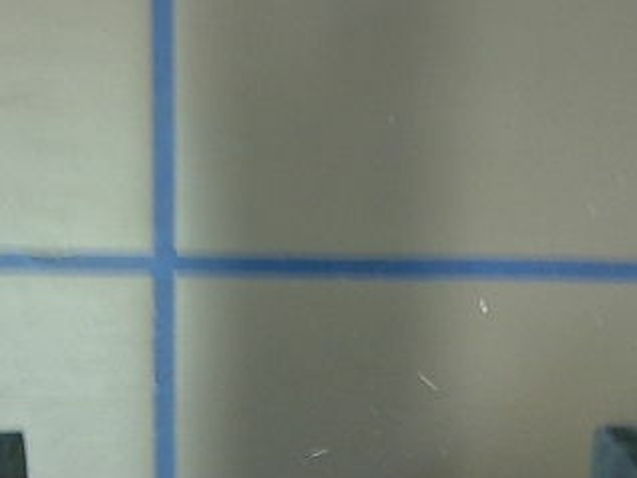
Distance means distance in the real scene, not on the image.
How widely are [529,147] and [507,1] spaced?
0.214 ft

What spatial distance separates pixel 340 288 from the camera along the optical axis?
437 mm

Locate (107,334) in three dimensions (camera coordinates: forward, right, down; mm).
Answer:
(434, -99, 45)

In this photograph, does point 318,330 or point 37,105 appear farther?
point 318,330

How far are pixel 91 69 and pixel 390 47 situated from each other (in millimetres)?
130

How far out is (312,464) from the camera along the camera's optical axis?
0.460 meters

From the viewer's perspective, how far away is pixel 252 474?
0.459 meters

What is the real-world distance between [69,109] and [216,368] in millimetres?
138

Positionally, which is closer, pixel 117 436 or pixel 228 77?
pixel 228 77

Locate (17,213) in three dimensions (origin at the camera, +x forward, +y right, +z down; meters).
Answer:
(0.415, -0.136, -0.011)

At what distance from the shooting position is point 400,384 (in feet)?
1.483

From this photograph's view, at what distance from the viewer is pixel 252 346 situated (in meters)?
0.441

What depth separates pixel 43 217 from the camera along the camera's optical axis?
41.7 centimetres

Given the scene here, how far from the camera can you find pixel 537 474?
47.0 centimetres

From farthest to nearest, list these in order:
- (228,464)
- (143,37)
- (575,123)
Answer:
(228,464), (575,123), (143,37)

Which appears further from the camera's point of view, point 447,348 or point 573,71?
point 447,348

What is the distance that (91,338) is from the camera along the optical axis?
1.425ft

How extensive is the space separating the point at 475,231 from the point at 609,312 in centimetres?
7.6

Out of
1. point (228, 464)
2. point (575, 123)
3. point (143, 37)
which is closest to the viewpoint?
point (143, 37)

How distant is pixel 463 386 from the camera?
1.491ft

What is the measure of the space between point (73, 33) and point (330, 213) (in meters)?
0.139

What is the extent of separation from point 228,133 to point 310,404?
136mm

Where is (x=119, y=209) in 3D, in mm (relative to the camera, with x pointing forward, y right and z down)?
(419, -90, -13)
